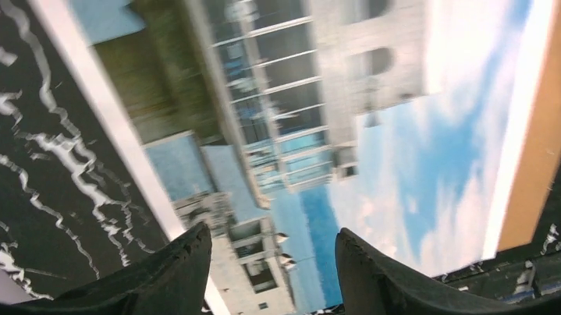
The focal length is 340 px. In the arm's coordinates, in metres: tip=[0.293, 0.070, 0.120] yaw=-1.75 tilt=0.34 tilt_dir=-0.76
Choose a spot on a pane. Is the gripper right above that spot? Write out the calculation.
Pane: pixel (282, 43)
Spot straight below the gripper: (245, 132)
Offset right in the picture ≈ 0.025 m
Offset up in the picture ≈ 0.058 m
Picture right, in the arm's axes = (cos(yaw), sin(yaw)) = (cos(-1.75), sin(-1.75)) = (-0.178, -0.984)
Picture up, in the arm's axes = (-sin(yaw), cos(yaw)) = (0.984, -0.178)
Move = offset right · picture right + offset up · picture up = 0.025 · (-0.178, -0.984) + 0.058 · (0.984, -0.178) = (0.053, -0.035) m
Goal = tip + move = (0.293, 0.070) + (0.053, -0.035) = (0.346, 0.035) m
Distance to move = √(0.053² + (-0.035)²) = 0.064 m
Lined up (within 0.02 m)? 0.064 ≥ 0.02, so no
